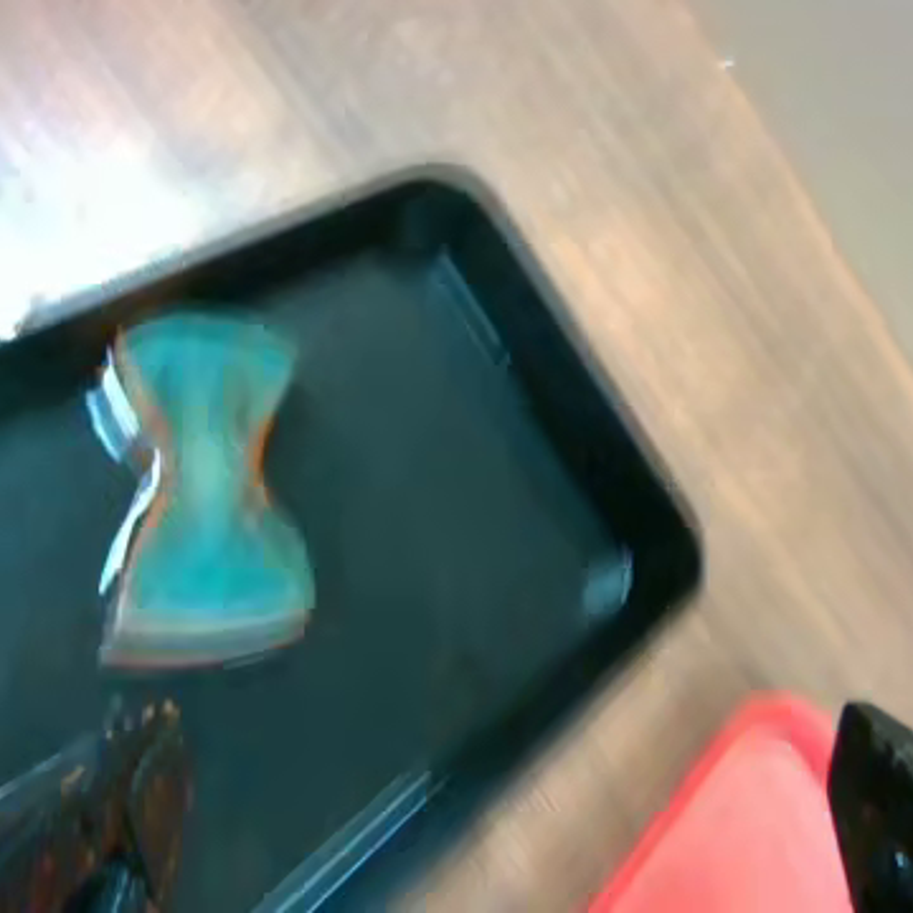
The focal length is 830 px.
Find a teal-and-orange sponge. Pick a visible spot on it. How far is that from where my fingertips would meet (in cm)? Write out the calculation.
Where the fingertips would meet: at (501, 750), depth ≈ 9.5 cm
Teal-and-orange sponge: at (211, 498), depth ≈ 23.6 cm
Ahead = object depth - fingertip depth = 23.6 - 9.5 = 14.1 cm
Right of the fingertips ≈ -8.5 cm
Down from the fingertips ≈ -2.2 cm
Total distance = sqrt(ahead^2 + right^2 + down^2) = sqrt(14.1^2 + (-8.5)^2 + (-2.2)^2) = 16.6 cm
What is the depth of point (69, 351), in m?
0.237
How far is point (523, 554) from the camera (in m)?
0.316
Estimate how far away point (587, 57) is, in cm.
42.2
